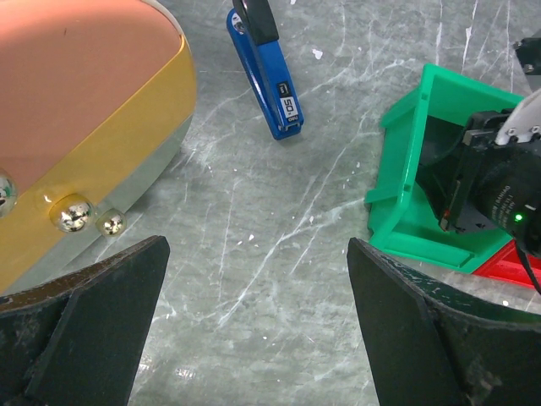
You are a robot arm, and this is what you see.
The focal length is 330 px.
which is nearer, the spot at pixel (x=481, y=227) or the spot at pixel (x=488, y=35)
the spot at pixel (x=481, y=227)

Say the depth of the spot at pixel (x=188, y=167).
around 341 mm

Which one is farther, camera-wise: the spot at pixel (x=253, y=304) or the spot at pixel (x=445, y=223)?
the spot at pixel (x=253, y=304)

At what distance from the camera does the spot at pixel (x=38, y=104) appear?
around 122 mm

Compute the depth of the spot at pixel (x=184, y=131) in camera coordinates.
around 269 mm

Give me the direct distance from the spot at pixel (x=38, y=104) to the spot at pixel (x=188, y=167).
around 219 mm

